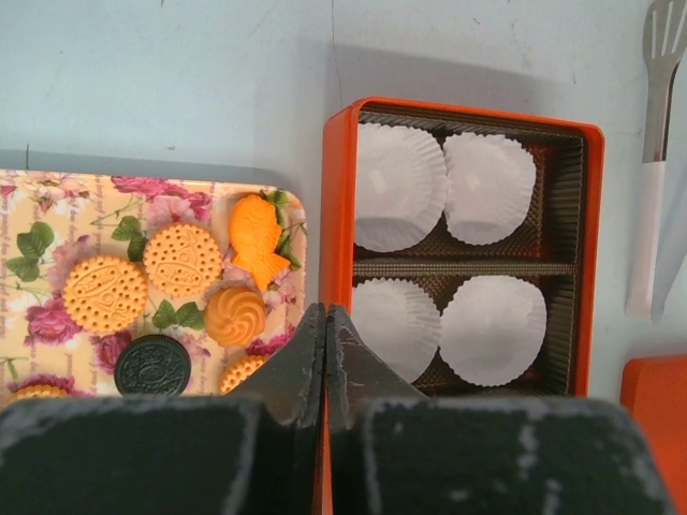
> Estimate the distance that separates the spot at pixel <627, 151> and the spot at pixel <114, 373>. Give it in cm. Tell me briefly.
roughly 46.3 cm
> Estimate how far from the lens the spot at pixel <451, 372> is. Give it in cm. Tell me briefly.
The camera is 36.8 cm from the spot at pixel <451, 372>.
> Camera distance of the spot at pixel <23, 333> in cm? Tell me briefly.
27.8 cm or so.
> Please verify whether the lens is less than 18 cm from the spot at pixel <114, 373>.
no
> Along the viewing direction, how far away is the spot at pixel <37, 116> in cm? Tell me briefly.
Approximately 27.4 cm.
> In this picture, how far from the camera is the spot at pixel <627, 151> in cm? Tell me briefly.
Close to 42.8 cm.
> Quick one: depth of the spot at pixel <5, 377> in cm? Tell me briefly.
Roughly 27.5 cm from the viewpoint.
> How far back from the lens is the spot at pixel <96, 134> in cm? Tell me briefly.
It's about 28.5 cm away.
